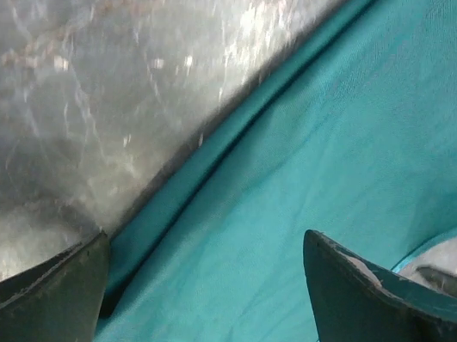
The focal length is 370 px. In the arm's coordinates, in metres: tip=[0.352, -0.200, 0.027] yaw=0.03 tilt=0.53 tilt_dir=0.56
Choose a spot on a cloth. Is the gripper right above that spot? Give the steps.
Cloth: at (342, 156)
Going straight down, the gripper lands at: (192, 224)
Gap right in the image ≈ 0.089 m
Gap up in the image ≈ 0.005 m
Image right, in the arm's axes = (cos(yaw), sin(yaw)) = (cos(0.03), sin(0.03)) = (1.000, 0.030)
Image up, in the arm's axes = (-sin(yaw), cos(yaw)) = (-0.030, 1.000)
Move = gap right × image right + gap up × image up = 0.089 × (1.000, 0.030) + 0.005 × (-0.030, 1.000) = (0.089, 0.008) m
New position = tip + move = (0.352, -0.200) + (0.089, 0.008) = (0.441, -0.192) m
Length of the move = √(0.089² + 0.008²) = 0.089 m
Lined up (within 0.02 m)? 0.089 ≥ 0.02, so no
